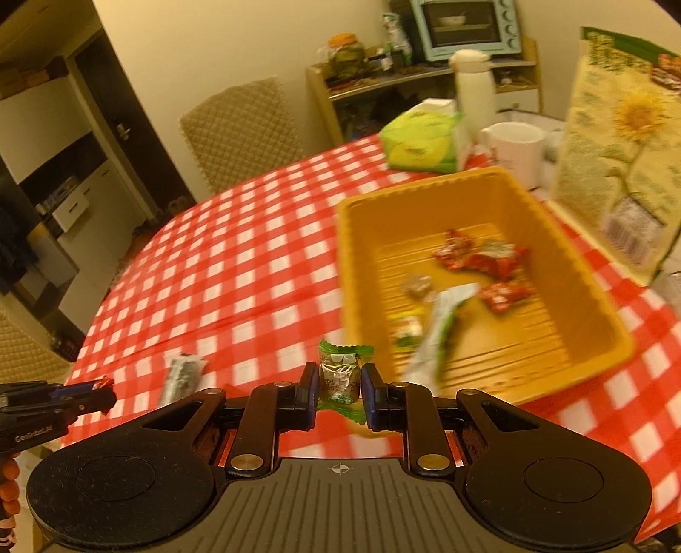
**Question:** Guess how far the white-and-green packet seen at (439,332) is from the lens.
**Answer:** 10.2 inches or so.

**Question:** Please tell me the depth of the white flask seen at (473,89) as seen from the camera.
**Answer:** Close to 17.1 inches.

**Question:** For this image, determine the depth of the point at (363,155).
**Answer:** Maybe 23.8 inches.

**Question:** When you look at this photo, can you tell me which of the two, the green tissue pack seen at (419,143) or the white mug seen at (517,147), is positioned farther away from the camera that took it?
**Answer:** That's the green tissue pack.

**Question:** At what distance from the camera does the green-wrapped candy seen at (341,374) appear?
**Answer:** That's 5.0 inches.

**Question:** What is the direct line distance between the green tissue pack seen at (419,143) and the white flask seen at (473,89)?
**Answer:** 6.3 inches

